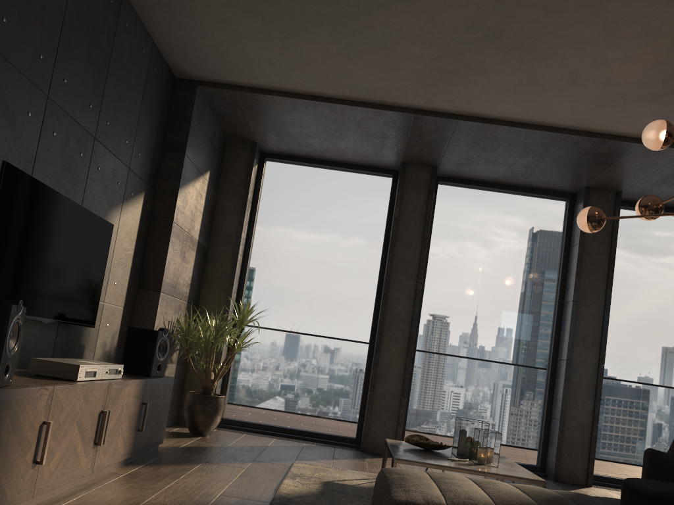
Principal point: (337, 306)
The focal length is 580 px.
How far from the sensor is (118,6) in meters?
3.80

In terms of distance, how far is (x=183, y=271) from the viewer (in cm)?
535

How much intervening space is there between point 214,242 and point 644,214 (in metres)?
3.96

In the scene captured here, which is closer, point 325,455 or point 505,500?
point 505,500

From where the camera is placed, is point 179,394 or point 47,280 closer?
point 47,280

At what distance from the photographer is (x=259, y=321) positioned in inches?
246

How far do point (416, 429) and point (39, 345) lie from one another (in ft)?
12.6

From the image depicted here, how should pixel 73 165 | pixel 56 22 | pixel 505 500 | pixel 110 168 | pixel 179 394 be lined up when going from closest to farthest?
pixel 505 500, pixel 56 22, pixel 73 165, pixel 110 168, pixel 179 394

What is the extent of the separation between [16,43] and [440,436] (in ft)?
16.2

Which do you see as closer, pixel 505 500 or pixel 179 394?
pixel 505 500

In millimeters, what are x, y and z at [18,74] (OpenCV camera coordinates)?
(-1578, -1147, 2882)

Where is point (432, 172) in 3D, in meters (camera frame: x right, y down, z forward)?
(0.99, -1.39, 6.07)

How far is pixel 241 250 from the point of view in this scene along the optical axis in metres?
6.13

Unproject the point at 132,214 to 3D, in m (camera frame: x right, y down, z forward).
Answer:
(-1.58, -0.71, 4.50)

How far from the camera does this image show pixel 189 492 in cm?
328

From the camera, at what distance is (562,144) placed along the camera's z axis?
5.08 meters

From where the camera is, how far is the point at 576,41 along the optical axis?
12.0 ft

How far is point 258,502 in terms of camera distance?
3268mm

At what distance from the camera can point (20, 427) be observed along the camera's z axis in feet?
7.87

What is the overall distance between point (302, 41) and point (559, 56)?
5.76 ft

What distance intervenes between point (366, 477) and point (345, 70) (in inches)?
122

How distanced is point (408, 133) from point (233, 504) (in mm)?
3643

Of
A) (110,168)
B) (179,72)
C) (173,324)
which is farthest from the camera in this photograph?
(173,324)
